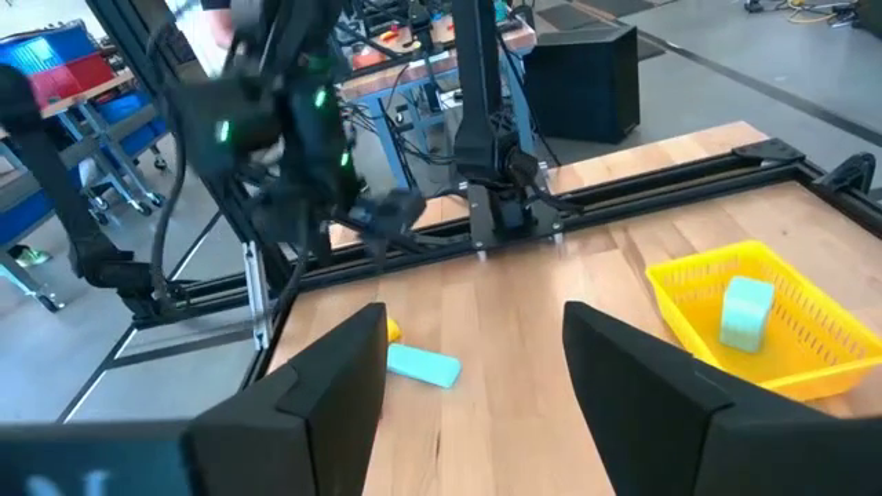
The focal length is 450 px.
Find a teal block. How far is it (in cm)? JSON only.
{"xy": [749, 301], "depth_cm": 37.2}
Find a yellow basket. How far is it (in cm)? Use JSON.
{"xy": [819, 353], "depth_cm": 36.5}
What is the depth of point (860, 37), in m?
2.681
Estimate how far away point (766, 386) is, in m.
0.322
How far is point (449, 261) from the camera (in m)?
0.644
